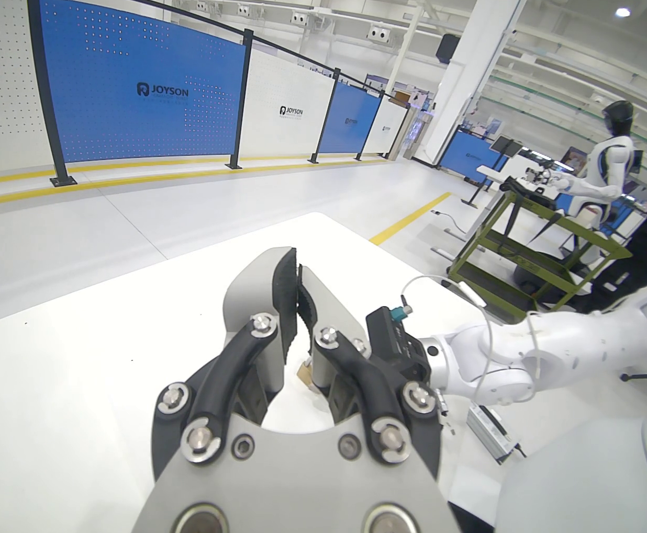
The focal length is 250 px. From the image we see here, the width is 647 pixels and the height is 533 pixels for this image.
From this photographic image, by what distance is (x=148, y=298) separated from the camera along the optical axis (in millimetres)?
398

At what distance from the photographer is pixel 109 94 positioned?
1.44 metres

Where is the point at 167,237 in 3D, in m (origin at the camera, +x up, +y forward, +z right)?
(0.171, 1.404, -0.919)

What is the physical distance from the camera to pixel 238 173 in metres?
2.37

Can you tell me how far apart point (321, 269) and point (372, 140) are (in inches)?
182.66

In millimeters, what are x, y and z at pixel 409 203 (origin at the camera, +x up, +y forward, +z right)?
(832, 3398, 1139)

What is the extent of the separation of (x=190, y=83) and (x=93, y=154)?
88.6 cm

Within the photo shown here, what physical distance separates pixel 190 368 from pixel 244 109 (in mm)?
2615

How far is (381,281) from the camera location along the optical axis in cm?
65.9

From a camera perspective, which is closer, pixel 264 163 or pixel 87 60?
pixel 87 60

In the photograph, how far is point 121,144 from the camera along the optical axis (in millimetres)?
1645

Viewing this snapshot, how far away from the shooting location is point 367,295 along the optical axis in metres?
0.59

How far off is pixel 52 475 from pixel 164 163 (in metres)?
2.39

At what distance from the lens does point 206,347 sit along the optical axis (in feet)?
1.20

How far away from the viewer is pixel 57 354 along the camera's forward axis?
11.20 inches

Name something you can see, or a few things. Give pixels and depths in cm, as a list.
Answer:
- padlock [304, 372]: 36.9 cm

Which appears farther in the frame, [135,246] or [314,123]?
[314,123]

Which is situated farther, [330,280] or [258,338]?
[330,280]
